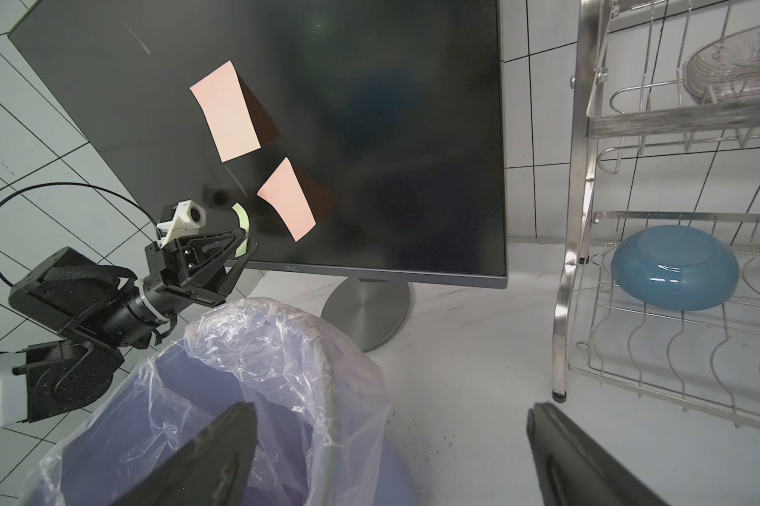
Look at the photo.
how far is the curled green sticky note located at (242, 217) off the gripper centerline, left or right?
A. 8 inches left
B. 8 inches right
Answer: A. 8 inches left
Along the direction of approach, how far does the curled green sticky note located at (242, 217) lie ahead of the tips?
A. 6 inches
B. 1 inch
C. 3 inches
D. 12 inches
Answer: D. 12 inches
